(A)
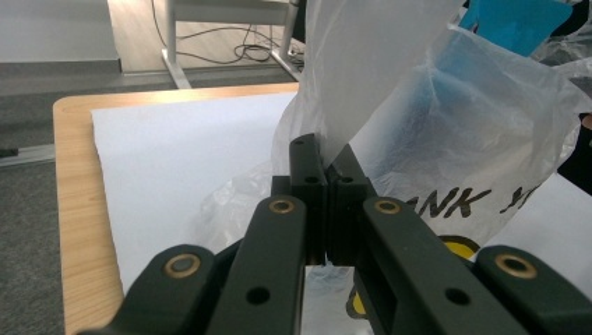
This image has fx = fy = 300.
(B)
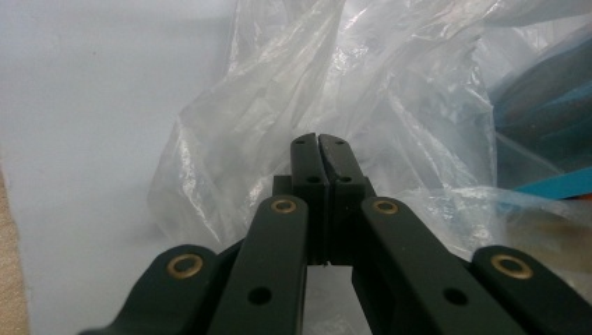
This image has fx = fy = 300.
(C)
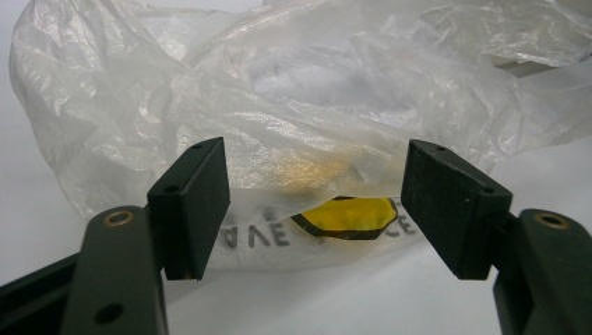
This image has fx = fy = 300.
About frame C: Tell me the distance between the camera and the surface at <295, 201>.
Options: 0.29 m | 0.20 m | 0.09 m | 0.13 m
0.13 m
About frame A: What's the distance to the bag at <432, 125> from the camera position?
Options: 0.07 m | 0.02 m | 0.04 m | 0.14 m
0.14 m
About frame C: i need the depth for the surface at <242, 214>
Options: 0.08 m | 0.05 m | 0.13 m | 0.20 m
0.13 m
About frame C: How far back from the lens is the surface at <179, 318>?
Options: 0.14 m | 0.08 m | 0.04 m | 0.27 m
0.14 m
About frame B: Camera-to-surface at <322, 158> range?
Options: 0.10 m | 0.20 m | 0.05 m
0.10 m
